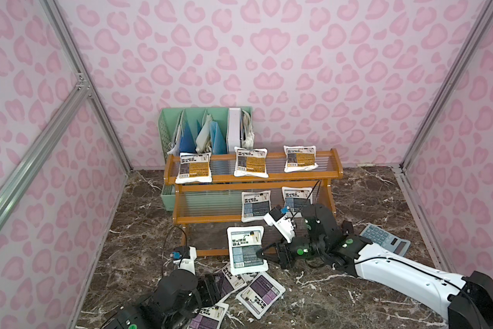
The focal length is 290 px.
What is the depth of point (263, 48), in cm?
91.3
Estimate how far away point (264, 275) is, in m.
0.920
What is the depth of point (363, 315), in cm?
85.0
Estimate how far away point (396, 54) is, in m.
0.920
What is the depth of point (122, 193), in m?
1.165
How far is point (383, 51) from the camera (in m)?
0.917
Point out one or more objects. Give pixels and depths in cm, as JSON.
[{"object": "green desktop file organizer", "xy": [215, 130], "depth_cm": 99.1}]
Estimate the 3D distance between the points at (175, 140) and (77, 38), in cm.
40.4
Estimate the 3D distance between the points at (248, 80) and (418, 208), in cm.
80.8
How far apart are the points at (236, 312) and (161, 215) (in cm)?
45.9
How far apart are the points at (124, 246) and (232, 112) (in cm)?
60.3
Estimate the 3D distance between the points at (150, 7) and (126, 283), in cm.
82.5
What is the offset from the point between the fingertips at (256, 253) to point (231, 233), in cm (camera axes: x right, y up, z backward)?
-6.9, 5.0, -1.0
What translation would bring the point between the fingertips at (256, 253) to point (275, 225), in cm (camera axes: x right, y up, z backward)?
4.5, 8.0, 5.1
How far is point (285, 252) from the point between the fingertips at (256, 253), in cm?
10.6
